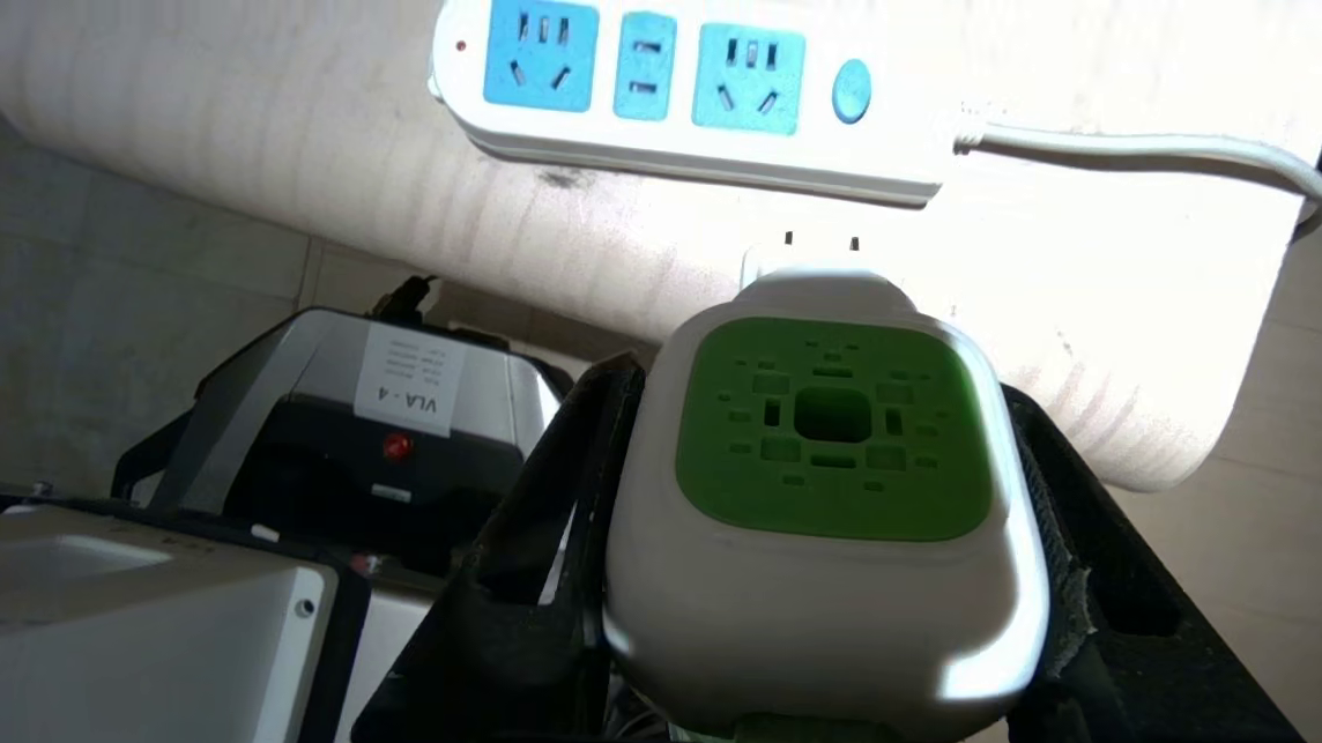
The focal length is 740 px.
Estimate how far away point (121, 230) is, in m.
1.16
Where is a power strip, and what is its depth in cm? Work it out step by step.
Location: (763, 94)
Edges: (432, 54), (952, 116)
Size in the image = √((952 - 432)² + (116 - 54)²) = 524 px
True size ≈ 17.1 cm
Distance = focal length · true size / size in the image = 740 · 17.1 / 524 = 24.1 cm
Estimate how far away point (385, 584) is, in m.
0.51
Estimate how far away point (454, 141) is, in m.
0.27
